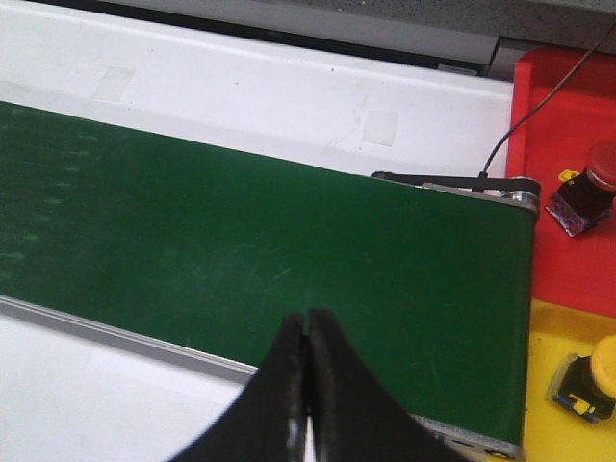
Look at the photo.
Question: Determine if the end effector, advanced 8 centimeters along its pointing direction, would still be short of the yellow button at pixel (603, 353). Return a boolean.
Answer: True

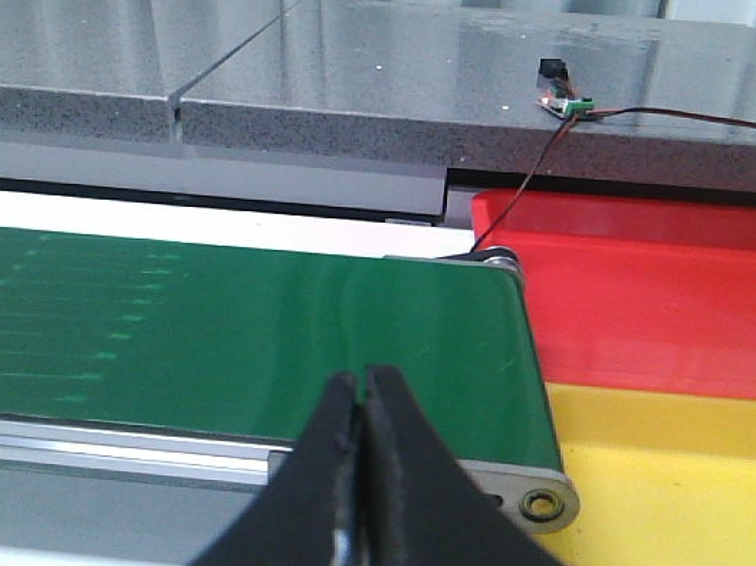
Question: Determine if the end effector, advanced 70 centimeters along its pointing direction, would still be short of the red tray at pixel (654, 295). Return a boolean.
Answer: False

